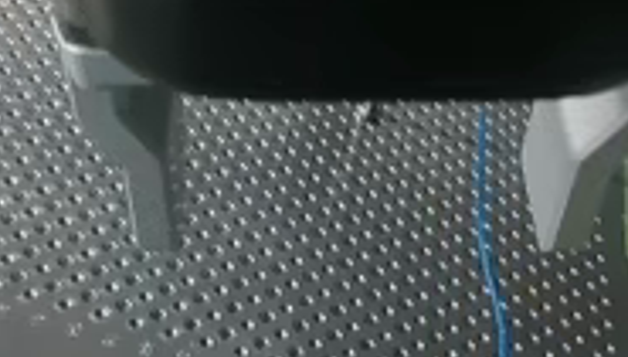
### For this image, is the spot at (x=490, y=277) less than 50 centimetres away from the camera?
no

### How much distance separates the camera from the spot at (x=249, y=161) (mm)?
Approximately 685 millimetres.

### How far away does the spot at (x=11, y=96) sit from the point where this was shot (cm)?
Close to 67.2 centimetres.

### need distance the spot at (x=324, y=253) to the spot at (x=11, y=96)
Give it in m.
About 0.230 metres apart.

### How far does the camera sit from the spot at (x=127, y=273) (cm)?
Roughly 58.6 centimetres.

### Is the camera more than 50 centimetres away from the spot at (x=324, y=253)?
yes

